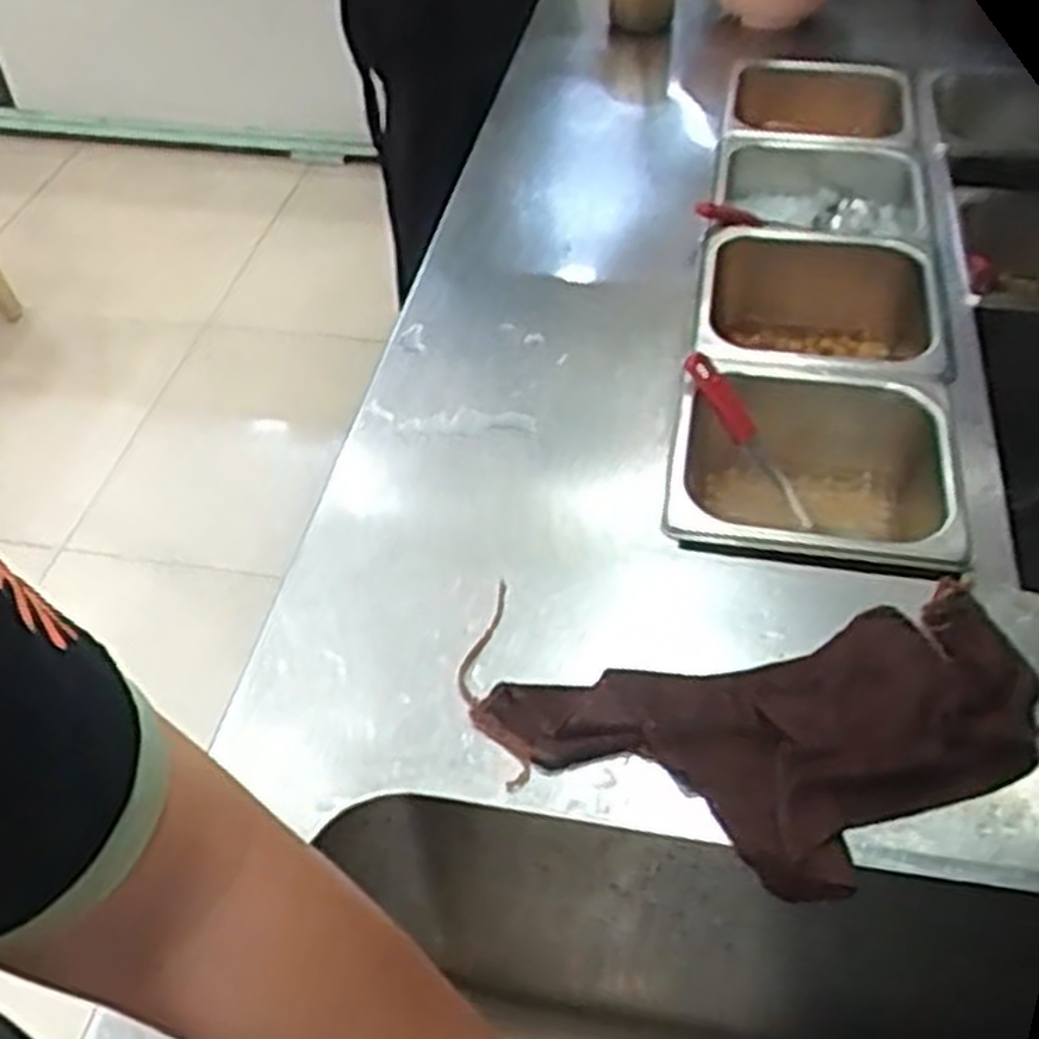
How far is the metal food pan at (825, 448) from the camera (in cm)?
65.5
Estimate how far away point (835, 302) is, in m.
0.716
